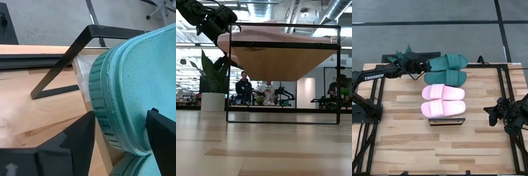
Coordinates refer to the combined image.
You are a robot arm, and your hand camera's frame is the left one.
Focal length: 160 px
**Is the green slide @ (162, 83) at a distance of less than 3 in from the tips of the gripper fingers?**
yes

